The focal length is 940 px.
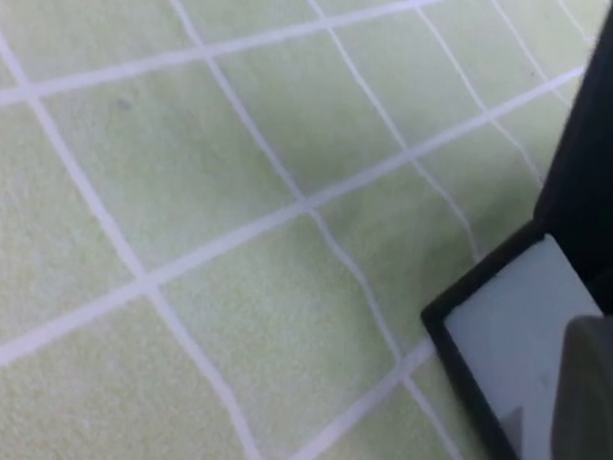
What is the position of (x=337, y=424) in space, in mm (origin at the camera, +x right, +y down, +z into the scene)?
(6, 38, 186)

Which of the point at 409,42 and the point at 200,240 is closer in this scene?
the point at 200,240

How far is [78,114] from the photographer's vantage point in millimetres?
181

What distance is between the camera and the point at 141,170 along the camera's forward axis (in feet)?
0.606

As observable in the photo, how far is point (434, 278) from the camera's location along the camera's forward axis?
0.217m

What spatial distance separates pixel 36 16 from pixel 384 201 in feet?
0.284

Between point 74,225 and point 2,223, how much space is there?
14mm

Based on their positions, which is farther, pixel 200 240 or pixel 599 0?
pixel 599 0

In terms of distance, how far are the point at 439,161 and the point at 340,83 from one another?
0.033 metres

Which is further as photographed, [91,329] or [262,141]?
[262,141]

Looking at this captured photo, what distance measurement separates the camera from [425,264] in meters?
0.217

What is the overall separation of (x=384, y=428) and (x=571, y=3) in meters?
0.215

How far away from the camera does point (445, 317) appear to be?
205mm

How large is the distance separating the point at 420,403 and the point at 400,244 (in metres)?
0.036

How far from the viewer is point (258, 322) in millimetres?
186

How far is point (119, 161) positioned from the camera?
0.598 ft

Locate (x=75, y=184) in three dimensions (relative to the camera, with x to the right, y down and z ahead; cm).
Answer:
(-4.3, -0.8, 17.3)

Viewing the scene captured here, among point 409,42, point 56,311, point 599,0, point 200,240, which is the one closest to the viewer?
point 56,311

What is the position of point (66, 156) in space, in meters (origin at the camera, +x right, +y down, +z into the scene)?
(-0.045, -0.014, 0.174)

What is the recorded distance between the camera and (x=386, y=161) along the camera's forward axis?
0.738 feet

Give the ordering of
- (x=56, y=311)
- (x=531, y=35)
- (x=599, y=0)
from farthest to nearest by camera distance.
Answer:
(x=599, y=0) → (x=531, y=35) → (x=56, y=311)

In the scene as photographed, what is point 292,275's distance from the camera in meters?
0.198

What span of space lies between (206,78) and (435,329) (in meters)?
0.074
